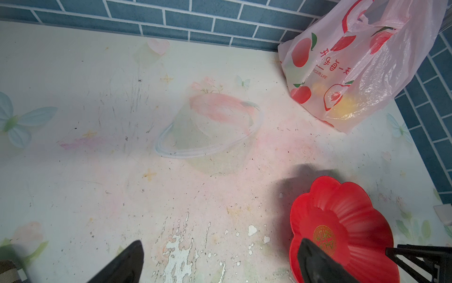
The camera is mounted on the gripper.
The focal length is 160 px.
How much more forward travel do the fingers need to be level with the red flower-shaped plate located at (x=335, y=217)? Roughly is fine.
20 centimeters
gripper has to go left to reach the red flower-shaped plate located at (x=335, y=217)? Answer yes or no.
no
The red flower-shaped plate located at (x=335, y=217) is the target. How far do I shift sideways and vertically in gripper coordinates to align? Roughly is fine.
right 27 centimeters, down 21 centimeters
